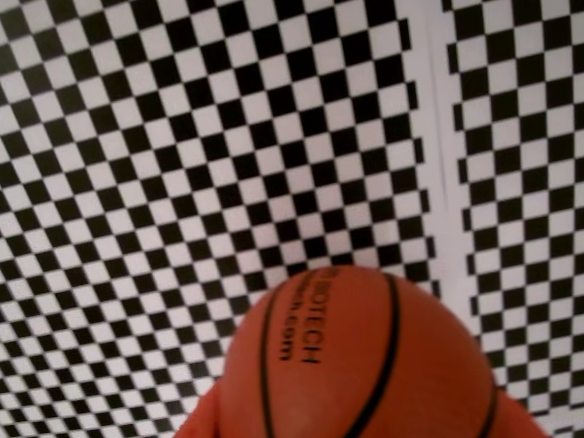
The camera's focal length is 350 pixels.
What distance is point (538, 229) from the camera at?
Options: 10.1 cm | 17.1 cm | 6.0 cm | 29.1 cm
10.1 cm
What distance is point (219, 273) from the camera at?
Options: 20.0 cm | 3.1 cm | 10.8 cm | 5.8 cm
10.8 cm
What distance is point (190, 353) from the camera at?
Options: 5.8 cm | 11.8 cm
11.8 cm
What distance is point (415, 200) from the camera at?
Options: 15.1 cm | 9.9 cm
9.9 cm
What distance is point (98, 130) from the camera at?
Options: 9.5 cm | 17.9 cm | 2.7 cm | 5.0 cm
9.5 cm
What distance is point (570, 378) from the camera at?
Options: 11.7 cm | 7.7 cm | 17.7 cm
11.7 cm
